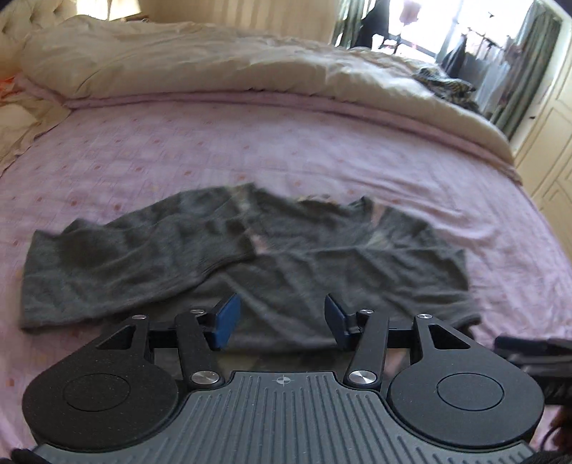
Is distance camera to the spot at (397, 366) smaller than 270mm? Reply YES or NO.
YES
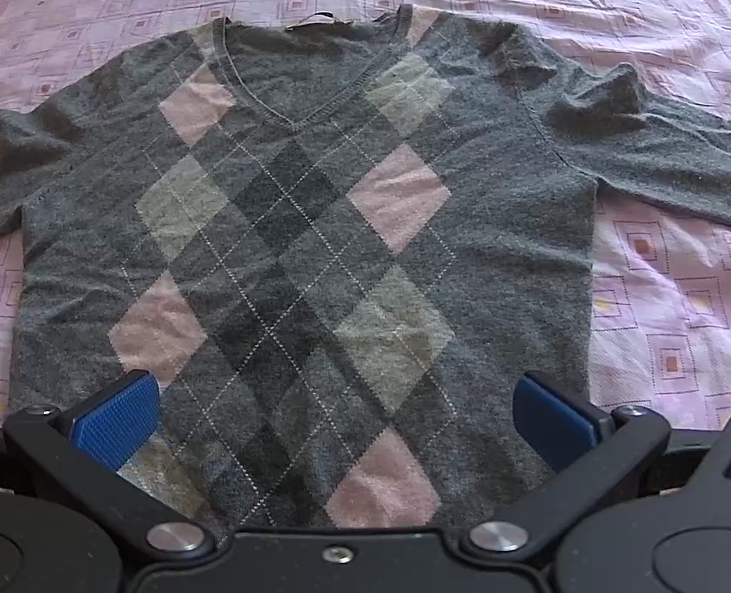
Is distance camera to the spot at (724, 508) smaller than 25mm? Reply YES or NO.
NO
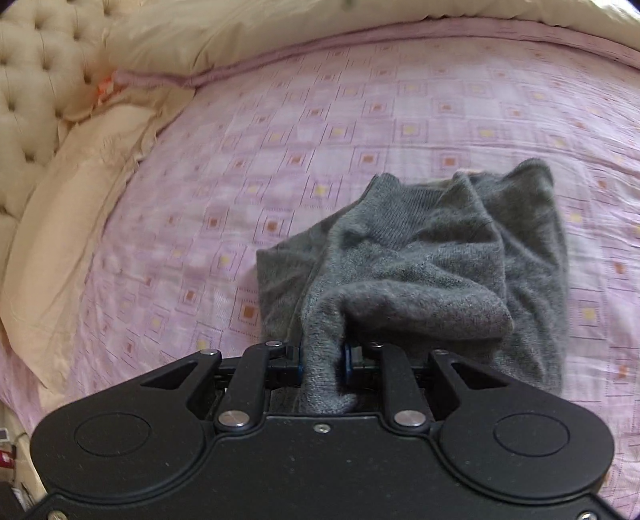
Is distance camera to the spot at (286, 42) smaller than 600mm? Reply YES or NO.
YES
